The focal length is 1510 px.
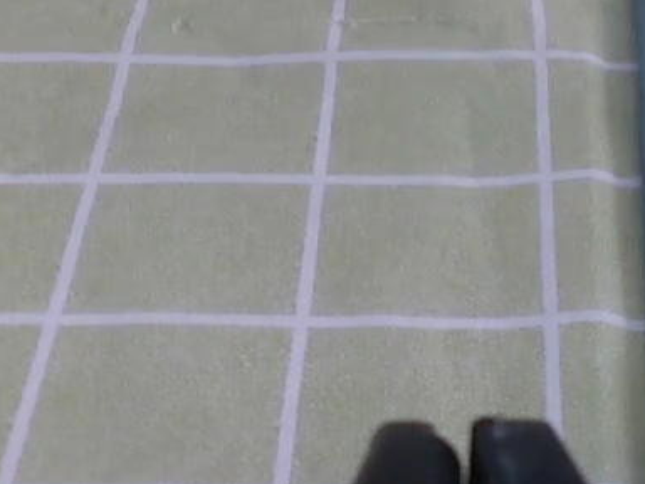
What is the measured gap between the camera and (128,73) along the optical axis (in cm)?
34.8

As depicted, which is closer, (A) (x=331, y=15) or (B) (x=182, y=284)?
(B) (x=182, y=284)

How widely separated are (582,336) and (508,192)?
0.136 feet

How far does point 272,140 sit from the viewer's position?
328mm

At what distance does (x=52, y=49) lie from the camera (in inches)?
14.00

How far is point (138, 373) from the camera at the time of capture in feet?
0.94

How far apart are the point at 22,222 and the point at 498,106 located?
10.4 centimetres

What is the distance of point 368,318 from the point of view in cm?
29.1

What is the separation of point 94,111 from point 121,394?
81mm

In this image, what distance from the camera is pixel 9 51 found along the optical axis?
14.00 inches

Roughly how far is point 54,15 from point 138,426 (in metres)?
0.13

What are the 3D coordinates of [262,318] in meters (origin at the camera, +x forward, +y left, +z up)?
(0.293, 0.011, -0.015)

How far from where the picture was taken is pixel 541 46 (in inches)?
13.58

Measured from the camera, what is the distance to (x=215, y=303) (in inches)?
11.67

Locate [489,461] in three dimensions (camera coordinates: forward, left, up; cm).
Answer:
(10.7, -1.2, -1.5)

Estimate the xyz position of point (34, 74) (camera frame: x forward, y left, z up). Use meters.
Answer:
(0.349, 0.065, 0.038)

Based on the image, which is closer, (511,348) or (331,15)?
(511,348)

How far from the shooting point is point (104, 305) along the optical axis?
0.30 m

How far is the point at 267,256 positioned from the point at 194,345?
0.085ft

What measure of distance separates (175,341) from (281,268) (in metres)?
0.03
